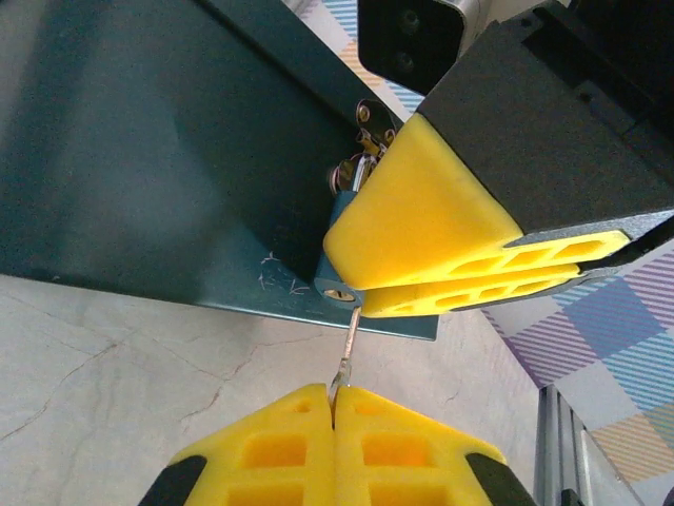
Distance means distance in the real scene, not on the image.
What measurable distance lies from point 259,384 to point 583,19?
20.8 cm

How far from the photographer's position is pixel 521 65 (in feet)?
0.295

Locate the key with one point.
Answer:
[344, 353]

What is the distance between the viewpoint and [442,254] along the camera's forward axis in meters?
0.084

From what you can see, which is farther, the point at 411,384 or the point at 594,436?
the point at 594,436

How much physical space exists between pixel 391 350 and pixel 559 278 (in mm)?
239

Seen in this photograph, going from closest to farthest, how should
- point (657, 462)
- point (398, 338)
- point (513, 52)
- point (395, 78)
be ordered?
point (513, 52) → point (395, 78) → point (398, 338) → point (657, 462)

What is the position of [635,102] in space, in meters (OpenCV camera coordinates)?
(0.071, -0.035, 0.096)

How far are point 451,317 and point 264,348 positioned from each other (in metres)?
0.296

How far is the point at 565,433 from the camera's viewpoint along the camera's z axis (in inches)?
20.94

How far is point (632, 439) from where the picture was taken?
1.918 feet

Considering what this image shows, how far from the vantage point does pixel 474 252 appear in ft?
0.268

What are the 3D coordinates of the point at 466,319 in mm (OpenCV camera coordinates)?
(168, 81, 513)

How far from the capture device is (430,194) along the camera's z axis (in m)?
0.085

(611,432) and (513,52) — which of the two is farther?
(611,432)

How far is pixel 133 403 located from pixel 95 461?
0.026 m

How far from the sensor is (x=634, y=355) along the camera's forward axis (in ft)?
1.856

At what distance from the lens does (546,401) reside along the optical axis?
57.6 cm
